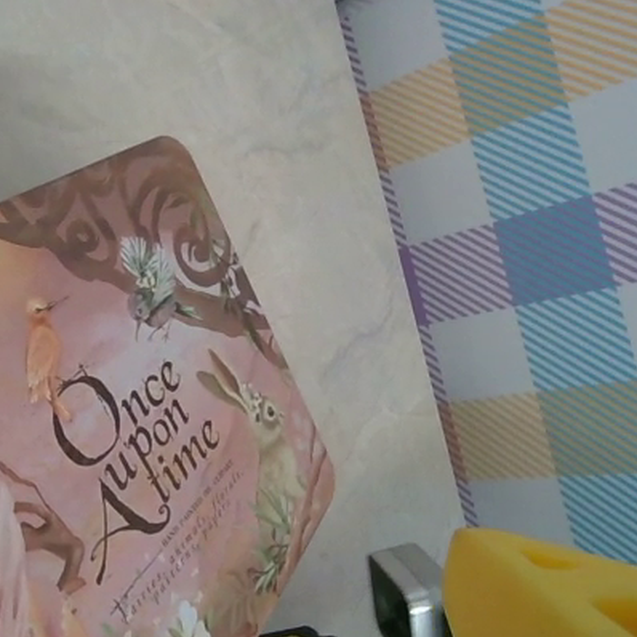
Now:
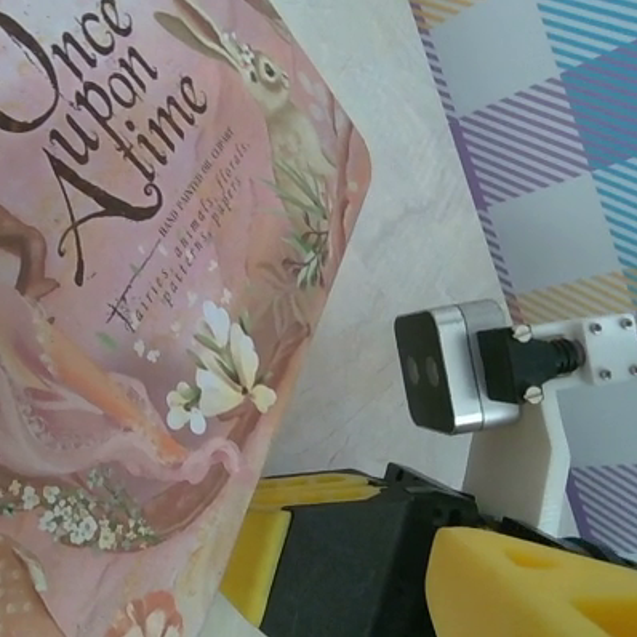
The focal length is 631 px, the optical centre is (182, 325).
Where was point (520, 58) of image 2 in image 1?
[462, 205]
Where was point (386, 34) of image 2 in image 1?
[351, 181]
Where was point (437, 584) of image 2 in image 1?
on the gripper
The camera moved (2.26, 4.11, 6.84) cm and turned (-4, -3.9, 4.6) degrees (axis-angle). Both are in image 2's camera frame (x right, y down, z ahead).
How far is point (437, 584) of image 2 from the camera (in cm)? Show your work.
Match in image 1: it moves with the camera, so can't triangulate
Depth: about 9.2 cm
